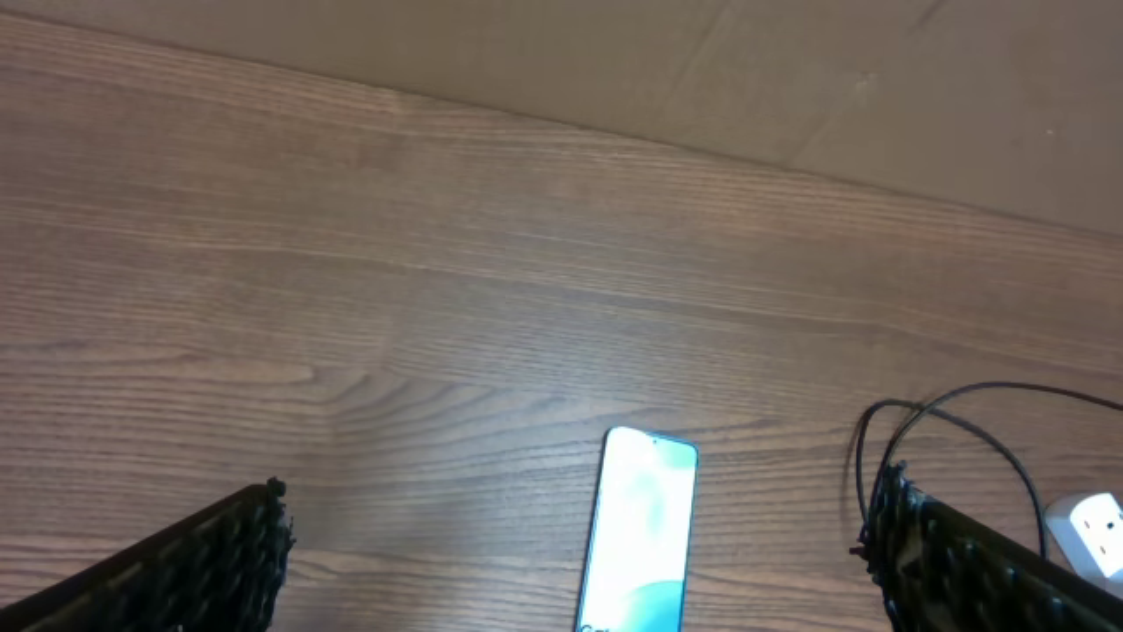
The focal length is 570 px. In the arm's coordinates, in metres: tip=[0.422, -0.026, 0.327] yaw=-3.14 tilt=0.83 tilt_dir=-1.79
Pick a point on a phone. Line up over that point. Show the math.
Phone: pixel (634, 588)
Where the gripper would land: (445, 521)
Error right in the picture ≈ 0.136 m
Error up in the picture ≈ -0.043 m
Picture right, in the arm's axes = (cos(yaw), sin(yaw)) = (cos(-3.14), sin(-3.14)) = (-1.000, -0.002)
Picture up, in the arm's axes = (-sin(yaw), cos(yaw)) = (0.002, -1.000)
Move = error right × picture right + error up × picture up = 0.136 × (-1.000, -0.002) + (-0.043) × (0.002, -1.000) = (-0.136, 0.043) m
Target = tip + move = (0.422, -0.026) + (-0.136, 0.043) = (0.286, 0.017) m
Distance to move = √((-0.136)² + 0.043²) = 0.143 m
Lined up to begin with (within 0.02 m)? 0.143 ≥ 0.02, so no
